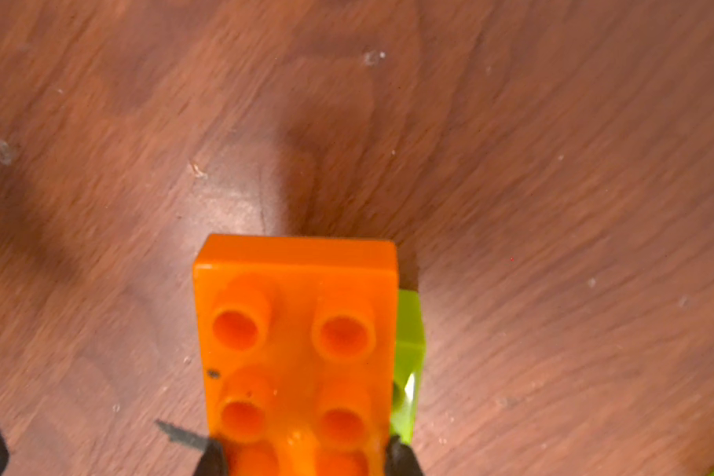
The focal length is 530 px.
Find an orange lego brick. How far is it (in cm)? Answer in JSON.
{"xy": [293, 299], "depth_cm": 8.3}
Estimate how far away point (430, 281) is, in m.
0.116
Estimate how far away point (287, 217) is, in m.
0.115
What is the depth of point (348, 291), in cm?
8.2
